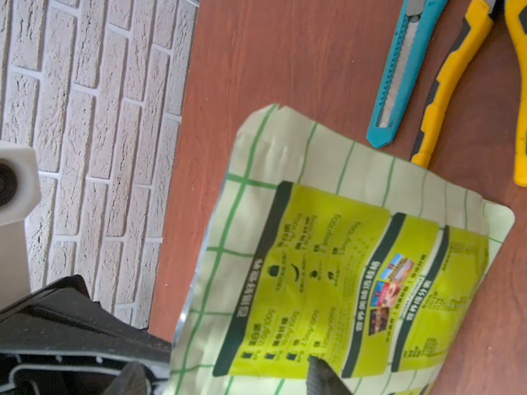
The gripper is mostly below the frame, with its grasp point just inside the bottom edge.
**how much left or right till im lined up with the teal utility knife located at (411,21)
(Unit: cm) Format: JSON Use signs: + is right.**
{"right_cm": 15.5}

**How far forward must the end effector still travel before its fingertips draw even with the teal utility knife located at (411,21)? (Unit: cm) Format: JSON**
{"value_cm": 23.2}

